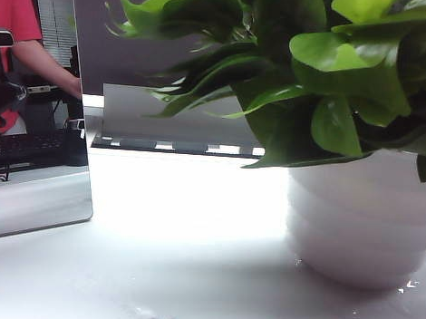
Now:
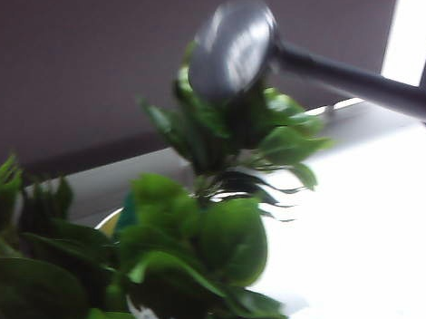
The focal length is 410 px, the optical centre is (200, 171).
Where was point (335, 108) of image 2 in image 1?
out of view
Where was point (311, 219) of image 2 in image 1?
out of view
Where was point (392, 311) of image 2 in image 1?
out of view
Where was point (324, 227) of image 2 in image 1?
out of view
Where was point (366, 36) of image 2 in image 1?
out of view
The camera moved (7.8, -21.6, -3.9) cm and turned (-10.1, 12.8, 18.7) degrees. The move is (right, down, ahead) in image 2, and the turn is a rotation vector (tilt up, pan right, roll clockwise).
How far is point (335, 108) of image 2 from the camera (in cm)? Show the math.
In image 1: out of view, so can't triangulate
Estimated depth ~ 79.0 cm
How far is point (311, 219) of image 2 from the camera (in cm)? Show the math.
In image 1: out of view, so can't triangulate
Estimated depth ~ 57.4 cm
